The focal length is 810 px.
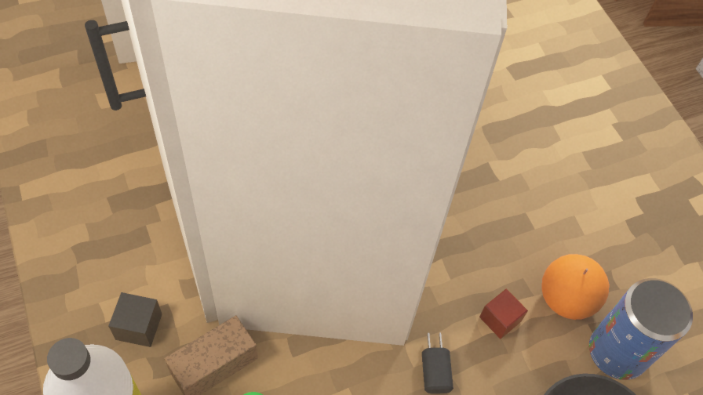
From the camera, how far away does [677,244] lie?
96.3 centimetres

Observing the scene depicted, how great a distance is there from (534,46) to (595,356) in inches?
17.72

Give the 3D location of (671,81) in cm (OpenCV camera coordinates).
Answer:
(86.9, -31.5, 220.3)

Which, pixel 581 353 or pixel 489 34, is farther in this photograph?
pixel 581 353

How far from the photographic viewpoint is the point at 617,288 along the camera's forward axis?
92.8 cm

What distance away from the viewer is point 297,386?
2.777 feet

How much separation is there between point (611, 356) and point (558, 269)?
0.10 meters

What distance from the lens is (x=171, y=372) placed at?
823 mm

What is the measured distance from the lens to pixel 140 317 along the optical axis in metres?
0.83

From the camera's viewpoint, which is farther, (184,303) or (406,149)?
(184,303)

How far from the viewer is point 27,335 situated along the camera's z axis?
68.01 inches

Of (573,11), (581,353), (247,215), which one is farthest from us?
(573,11)

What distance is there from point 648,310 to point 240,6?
0.52 meters

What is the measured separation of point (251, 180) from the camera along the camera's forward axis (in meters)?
0.62

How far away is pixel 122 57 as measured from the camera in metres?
1.04

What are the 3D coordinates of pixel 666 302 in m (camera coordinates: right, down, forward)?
(0.306, 0.102, 0.787)

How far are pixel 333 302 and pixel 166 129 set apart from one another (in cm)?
29.0

